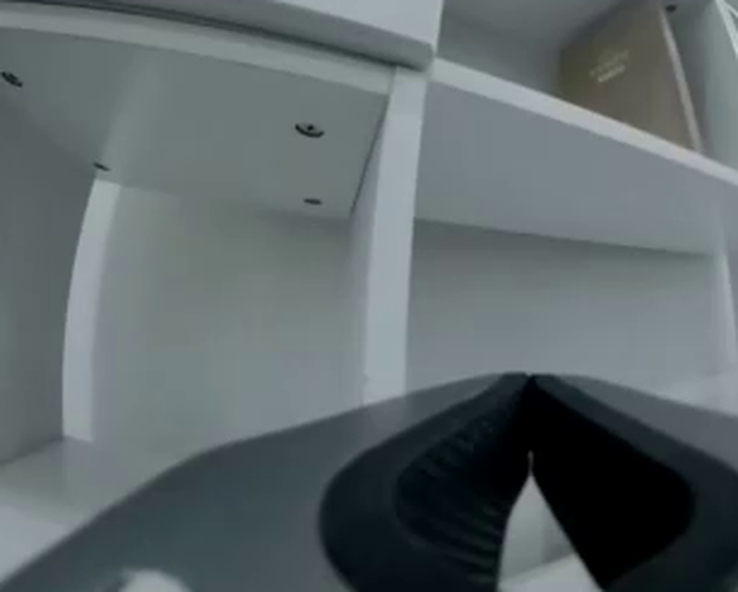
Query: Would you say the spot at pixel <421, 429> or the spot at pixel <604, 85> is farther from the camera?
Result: The spot at pixel <604, 85>.
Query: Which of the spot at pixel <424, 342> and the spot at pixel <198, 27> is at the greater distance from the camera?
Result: The spot at pixel <424, 342>.
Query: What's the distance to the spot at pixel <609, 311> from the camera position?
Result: About 451 mm.
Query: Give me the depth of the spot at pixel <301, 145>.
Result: About 217 mm.
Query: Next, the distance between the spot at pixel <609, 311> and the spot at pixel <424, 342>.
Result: About 279 mm.
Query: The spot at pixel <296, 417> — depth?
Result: About 394 mm.
